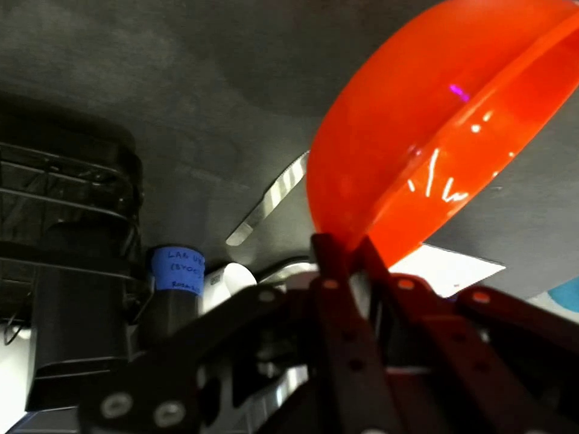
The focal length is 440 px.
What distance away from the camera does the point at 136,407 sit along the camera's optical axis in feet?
0.262

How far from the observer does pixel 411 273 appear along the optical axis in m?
0.526

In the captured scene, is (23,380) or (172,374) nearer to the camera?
(172,374)

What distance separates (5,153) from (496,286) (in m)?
0.546

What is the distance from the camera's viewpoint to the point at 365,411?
73mm

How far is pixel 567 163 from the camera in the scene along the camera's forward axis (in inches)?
15.49

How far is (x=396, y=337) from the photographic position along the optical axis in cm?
12.1

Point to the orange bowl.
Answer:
[377,133]

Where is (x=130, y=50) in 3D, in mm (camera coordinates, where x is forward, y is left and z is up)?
(260, 95, 100)

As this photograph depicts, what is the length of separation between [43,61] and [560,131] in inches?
14.75

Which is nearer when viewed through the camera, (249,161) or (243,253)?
(249,161)

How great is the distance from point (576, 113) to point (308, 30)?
224 millimetres

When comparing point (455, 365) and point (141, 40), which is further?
point (141, 40)

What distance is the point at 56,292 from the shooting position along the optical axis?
265mm

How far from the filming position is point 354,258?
156 millimetres

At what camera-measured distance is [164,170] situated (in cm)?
34.6

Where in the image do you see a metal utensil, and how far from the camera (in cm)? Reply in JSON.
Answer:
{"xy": [268, 201], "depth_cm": 39.0}

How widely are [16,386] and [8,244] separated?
0.317m

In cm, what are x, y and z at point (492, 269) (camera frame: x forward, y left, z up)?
(53.2, -23.6, -6.1)
